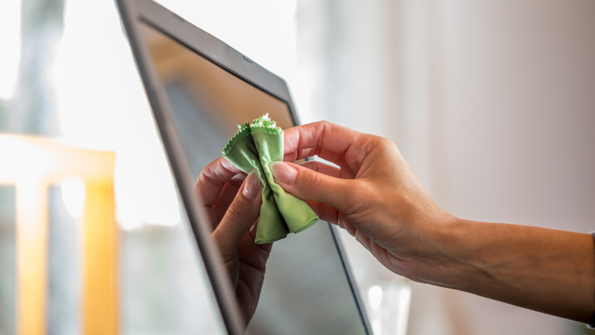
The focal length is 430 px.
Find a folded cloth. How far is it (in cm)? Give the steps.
Position in the image: (274, 195)
Opposite edges: (247, 123), (288, 232)
Size in pixels = √((288 − 247)² + (232 − 123)²) = 116 px
Actual size ≈ 9.0 cm
Distance = focal length × actual size ÷ size in pixels = 430 × 9.0 ÷ 116 = 33.4 cm
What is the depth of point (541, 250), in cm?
37.0
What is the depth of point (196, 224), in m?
0.246
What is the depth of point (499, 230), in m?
0.379
